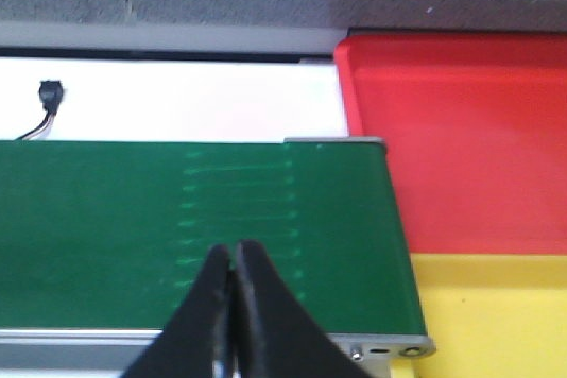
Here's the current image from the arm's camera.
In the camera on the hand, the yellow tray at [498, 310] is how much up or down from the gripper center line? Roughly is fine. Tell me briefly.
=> That's 18 cm down, gripper frame.
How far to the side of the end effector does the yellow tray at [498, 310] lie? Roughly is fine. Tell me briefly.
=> 19 cm to the right or so.
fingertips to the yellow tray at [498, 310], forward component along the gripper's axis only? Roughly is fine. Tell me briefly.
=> 22 cm.
